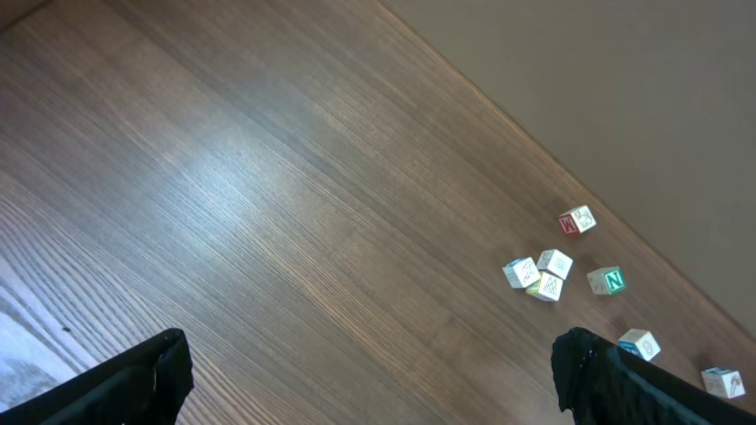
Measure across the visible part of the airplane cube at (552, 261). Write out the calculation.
Real size ≈ 4.1 cm
Edges: (540, 256), (569, 268)
Size in the image = √((569 - 540)² + (268 - 256)²) = 31 px
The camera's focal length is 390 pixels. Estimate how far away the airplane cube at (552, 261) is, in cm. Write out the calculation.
Depth = focal length · real size / size in the image = 390 · 4.1 / 31 = 51.6 cm
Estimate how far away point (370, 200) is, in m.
0.500
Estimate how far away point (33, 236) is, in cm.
41.2
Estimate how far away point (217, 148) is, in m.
0.474
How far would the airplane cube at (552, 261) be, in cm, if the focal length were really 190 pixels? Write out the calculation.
Depth = focal length · real size / size in the image = 190 · 4.1 / 31 = 25.1 cm
